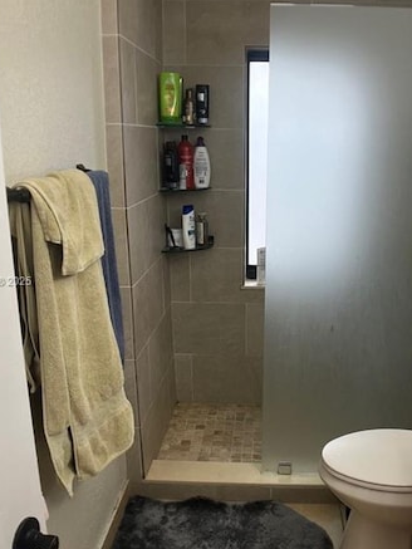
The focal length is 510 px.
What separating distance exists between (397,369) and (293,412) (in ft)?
1.58

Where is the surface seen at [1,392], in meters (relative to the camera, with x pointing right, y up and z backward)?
(-0.29, -0.17, -0.77)

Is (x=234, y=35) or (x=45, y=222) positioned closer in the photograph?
(x=45, y=222)

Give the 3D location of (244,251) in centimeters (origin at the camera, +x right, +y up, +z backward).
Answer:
(21, 12, -272)

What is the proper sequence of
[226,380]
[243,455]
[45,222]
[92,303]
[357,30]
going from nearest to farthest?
[45,222]
[92,303]
[357,30]
[243,455]
[226,380]

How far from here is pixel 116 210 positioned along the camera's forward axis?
1958 millimetres

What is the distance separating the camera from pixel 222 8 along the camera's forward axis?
245 cm

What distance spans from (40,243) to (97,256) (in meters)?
0.19

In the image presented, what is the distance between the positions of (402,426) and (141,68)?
1.86 m

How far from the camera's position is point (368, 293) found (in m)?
2.00

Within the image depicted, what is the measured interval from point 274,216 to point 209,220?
788mm

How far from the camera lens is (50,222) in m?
1.17

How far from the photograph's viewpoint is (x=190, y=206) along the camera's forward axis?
261 centimetres

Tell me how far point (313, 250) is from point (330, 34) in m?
0.78

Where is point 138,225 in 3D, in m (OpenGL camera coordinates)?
(-0.26, 0.20, -2.13)

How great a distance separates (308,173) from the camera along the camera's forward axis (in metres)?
1.91

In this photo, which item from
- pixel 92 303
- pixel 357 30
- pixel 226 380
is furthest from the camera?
pixel 226 380

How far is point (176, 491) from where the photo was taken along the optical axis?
225 cm

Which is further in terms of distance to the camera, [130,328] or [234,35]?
[234,35]

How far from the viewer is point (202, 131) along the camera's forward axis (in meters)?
2.60

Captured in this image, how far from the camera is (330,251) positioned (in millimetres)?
1972

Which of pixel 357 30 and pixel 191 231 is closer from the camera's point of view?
pixel 357 30

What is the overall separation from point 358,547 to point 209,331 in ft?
4.49
